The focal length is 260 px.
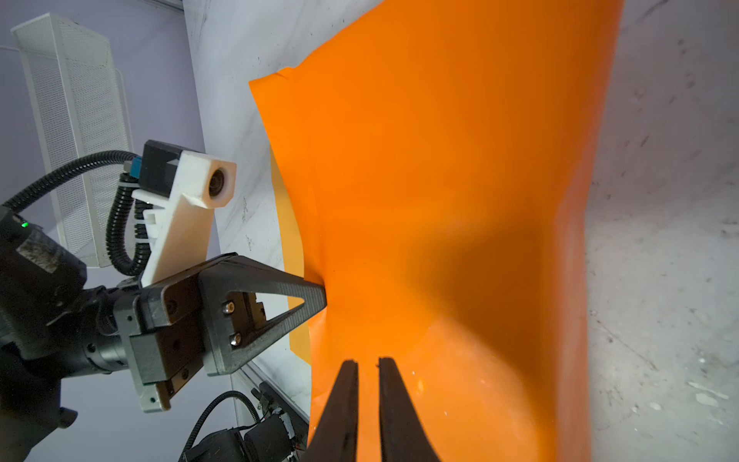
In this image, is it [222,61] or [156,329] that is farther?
[222,61]

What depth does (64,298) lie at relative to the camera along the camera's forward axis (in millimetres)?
163

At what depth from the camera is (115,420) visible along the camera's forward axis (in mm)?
510

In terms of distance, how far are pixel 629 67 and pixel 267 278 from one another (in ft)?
0.72

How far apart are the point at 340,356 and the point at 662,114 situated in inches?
8.74

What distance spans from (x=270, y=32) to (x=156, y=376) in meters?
0.35

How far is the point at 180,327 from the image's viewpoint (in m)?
0.15

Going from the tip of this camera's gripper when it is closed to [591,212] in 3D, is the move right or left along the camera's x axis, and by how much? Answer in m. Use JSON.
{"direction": "right", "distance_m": 0.117}

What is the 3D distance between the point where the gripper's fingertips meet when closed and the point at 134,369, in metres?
0.14

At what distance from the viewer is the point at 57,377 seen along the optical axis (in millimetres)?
171

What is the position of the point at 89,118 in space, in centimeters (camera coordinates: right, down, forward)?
(-40.1, -14.3, 37.7)

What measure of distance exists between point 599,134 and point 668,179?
3.2cm

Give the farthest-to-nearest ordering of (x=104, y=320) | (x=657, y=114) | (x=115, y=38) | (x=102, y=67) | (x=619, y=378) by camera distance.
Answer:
1. (x=115, y=38)
2. (x=102, y=67)
3. (x=104, y=320)
4. (x=619, y=378)
5. (x=657, y=114)

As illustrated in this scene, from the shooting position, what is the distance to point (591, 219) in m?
0.13

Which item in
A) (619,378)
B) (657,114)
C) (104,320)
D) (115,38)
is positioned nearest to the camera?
(657,114)

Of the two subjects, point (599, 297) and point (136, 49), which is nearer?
point (599, 297)

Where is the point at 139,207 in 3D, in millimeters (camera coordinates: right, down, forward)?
(-153, -10, 176)

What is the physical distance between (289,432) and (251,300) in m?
0.35

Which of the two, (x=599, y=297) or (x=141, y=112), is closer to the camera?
(x=599, y=297)

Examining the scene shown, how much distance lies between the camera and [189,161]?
0.528ft

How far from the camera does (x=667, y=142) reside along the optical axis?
11.3cm

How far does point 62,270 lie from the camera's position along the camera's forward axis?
0.536ft

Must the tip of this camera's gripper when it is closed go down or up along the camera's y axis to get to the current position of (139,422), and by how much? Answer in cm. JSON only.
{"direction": "down", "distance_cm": 33.4}

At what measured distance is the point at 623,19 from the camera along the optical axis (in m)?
0.12

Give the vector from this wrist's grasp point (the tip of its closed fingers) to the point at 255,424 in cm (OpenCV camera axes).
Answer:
(-17.9, 25.9, 33.2)

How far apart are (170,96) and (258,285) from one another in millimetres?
594

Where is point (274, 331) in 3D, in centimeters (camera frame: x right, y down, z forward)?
(-6.1, 6.8, 17.6)
